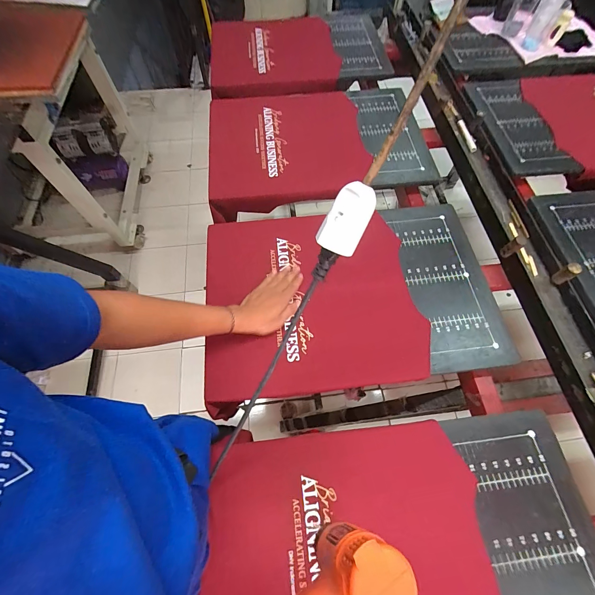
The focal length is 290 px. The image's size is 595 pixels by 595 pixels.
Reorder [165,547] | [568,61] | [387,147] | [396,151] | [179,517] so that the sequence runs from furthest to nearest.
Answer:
[568,61], [396,151], [179,517], [165,547], [387,147]

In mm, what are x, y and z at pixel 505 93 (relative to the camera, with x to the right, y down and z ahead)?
(662, -650, 939)

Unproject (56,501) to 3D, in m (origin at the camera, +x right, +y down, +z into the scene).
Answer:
(-0.172, 0.146, 0.210)

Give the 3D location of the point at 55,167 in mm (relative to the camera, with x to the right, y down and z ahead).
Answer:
(-969, -522, 1182)

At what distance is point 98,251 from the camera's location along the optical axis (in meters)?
1.901

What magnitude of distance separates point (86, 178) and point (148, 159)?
483 millimetres

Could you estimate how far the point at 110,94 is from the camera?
1.780 m

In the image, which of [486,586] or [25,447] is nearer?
[25,447]

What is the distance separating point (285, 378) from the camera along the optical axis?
0.543 metres

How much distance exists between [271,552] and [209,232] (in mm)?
629

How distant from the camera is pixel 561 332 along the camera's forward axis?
595mm

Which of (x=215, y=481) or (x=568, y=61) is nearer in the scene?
(x=215, y=481)

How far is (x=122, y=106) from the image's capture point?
1.825 m

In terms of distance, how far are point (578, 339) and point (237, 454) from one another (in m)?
0.693

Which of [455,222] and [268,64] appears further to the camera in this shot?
[268,64]

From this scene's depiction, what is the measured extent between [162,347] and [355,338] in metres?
1.218

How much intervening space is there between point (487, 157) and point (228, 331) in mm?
815

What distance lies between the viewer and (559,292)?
63.3cm

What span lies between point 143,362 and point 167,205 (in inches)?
46.05

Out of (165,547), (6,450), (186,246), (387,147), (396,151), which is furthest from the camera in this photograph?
(186,246)

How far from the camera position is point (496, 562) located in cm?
43.5

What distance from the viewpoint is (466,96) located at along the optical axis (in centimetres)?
93.5

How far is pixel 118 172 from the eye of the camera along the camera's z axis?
199.2 centimetres
